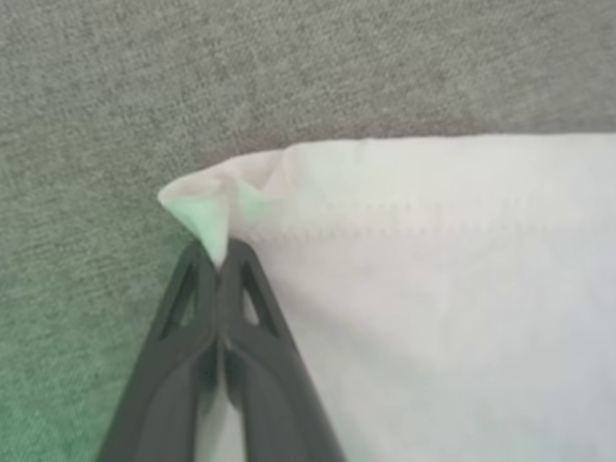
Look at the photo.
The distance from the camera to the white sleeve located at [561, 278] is 11 cm.
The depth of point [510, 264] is 11 cm.
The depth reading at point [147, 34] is 11 cm.
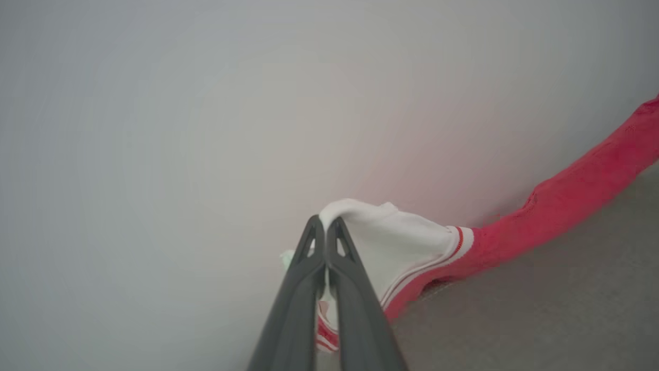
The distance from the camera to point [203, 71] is 25 cm.
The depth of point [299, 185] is 28 cm.
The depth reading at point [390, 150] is 27 cm.
